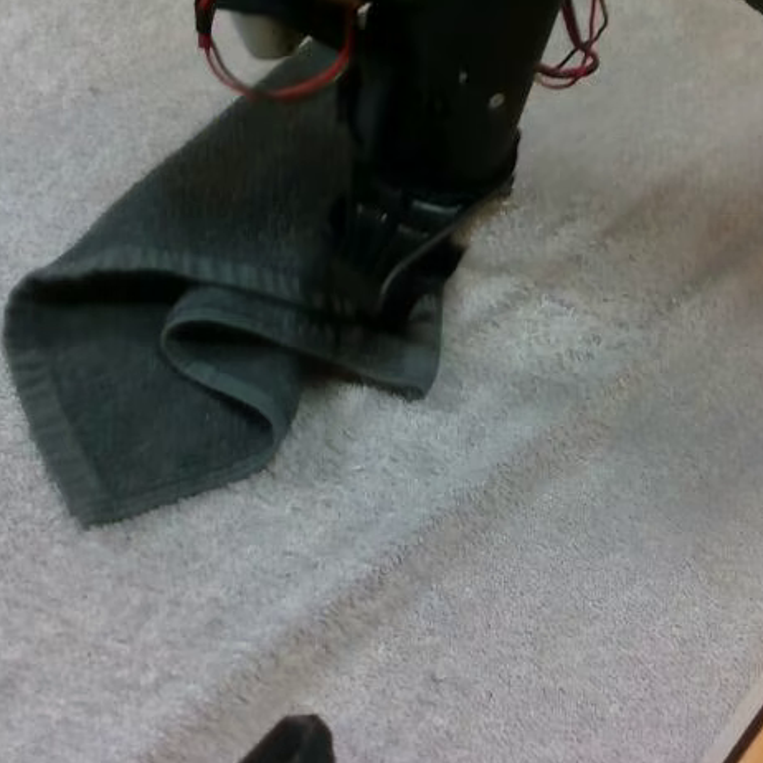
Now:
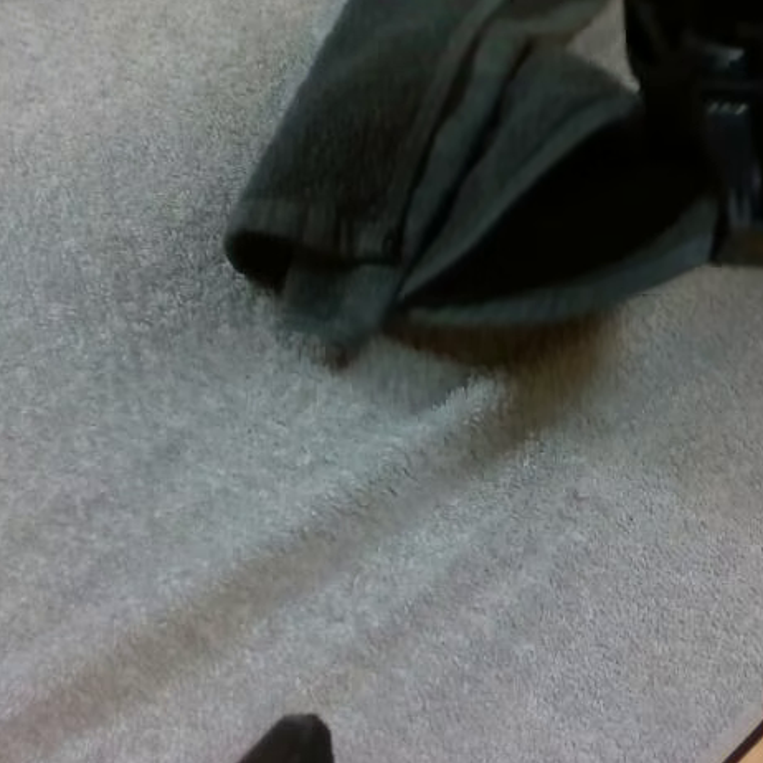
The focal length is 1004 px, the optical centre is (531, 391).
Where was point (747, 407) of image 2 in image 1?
[592, 566]
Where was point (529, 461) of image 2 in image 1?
[384, 648]
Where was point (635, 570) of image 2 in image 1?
[498, 748]
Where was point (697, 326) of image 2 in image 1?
[538, 492]
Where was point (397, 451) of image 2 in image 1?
[246, 656]
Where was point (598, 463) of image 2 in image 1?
[453, 641]
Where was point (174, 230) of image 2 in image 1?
[0, 452]
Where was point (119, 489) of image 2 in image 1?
out of view
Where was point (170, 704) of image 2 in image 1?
out of view
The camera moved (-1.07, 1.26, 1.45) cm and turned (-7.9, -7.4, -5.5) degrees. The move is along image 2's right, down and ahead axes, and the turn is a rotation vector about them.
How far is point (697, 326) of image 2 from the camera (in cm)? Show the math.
Match in image 1: (538, 492)
Lens distortion: small
Corrected for the turn = (538, 492) rotated by (7.9, 7.4, 5.5) degrees = (665, 360)
Parallax in y = 360 − 326 = 34 px
Pixels from centre = 360 − 391 = -31 px
Depth = (focal length × move down − pixels from centre × move ahead) / parallax = (1004 × 1.26 − (-31) × 1.45) / 34 = (1265.04 − (-44.95)) / 34 = 1309.99 / 34 = 38.5 cm
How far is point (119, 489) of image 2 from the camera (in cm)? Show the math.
Match in image 1: out of view, so can't triangulate
Estimated depth ≈ 32.7 cm
